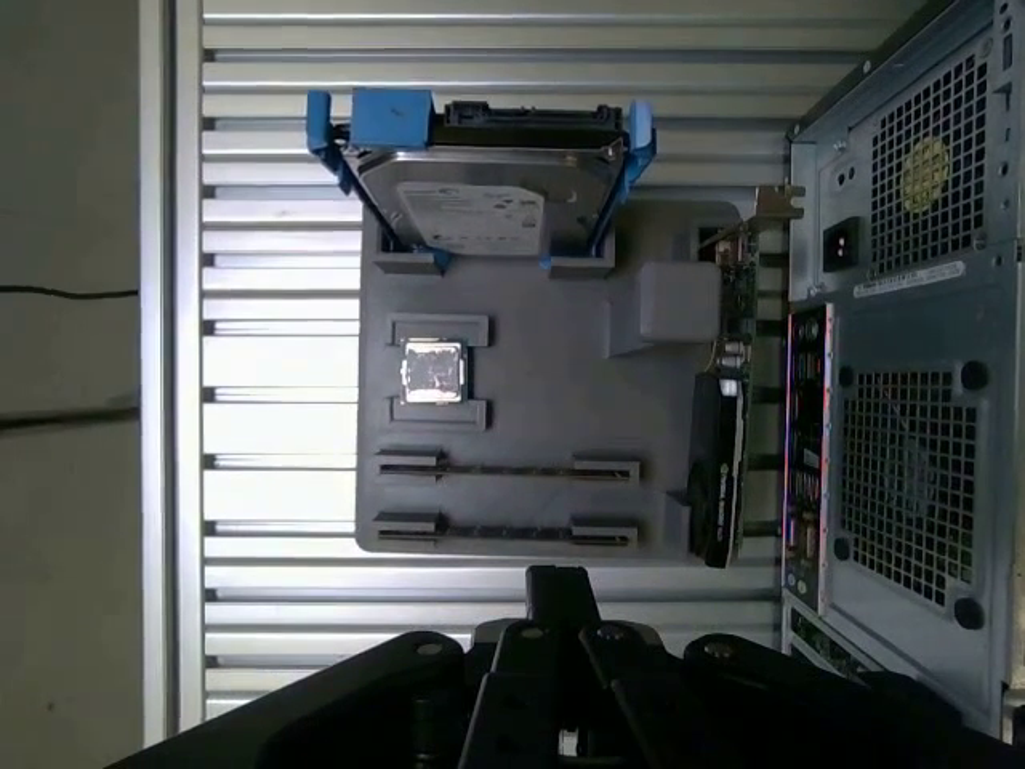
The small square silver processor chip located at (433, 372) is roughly 0.04 m across.
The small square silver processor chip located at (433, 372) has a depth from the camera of 0.35 m.
